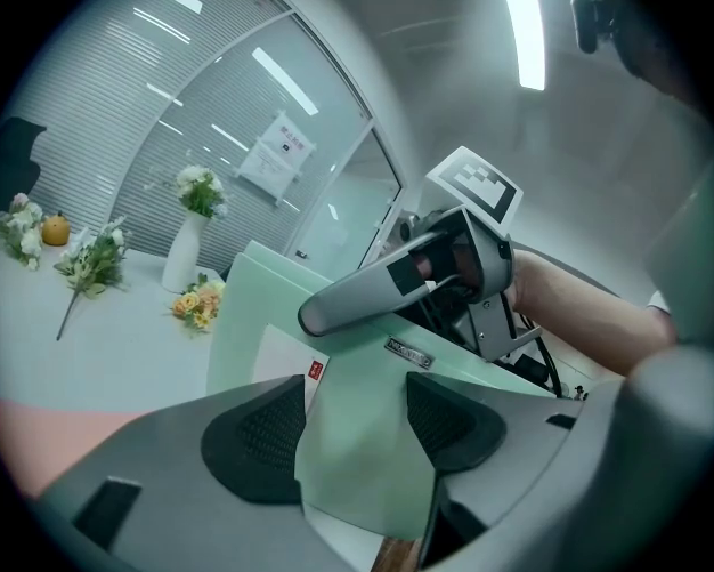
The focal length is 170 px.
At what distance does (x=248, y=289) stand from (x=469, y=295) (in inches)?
6.27

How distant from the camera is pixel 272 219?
1051 mm

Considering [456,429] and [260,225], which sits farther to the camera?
[260,225]

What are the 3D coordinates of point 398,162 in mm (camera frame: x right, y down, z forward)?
(472, -1410, 1712)

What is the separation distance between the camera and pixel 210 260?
0.837 meters

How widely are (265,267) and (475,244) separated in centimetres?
13.9

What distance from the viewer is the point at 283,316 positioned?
0.113 m

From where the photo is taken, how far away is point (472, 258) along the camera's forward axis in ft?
0.319

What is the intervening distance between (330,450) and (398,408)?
0.212 ft

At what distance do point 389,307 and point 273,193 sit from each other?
119.3 cm

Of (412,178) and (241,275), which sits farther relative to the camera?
(412,178)

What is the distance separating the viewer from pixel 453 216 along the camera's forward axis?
0.091 meters

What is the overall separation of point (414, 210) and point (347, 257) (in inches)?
42.14

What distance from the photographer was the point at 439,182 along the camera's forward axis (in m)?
0.098

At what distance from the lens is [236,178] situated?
0.769 meters

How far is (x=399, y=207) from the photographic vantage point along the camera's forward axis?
2.084m

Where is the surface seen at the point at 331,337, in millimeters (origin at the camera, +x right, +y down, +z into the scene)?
(-17, 33, 109)

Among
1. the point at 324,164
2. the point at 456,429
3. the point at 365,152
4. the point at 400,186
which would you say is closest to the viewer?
the point at 456,429

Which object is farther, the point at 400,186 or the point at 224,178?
the point at 400,186

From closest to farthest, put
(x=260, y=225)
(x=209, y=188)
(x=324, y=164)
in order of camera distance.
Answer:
1. (x=209, y=188)
2. (x=260, y=225)
3. (x=324, y=164)

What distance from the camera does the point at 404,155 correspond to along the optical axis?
5.675 ft

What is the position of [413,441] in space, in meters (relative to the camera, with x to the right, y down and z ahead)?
(0.040, 0.108, 0.092)

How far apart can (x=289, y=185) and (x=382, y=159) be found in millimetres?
1192
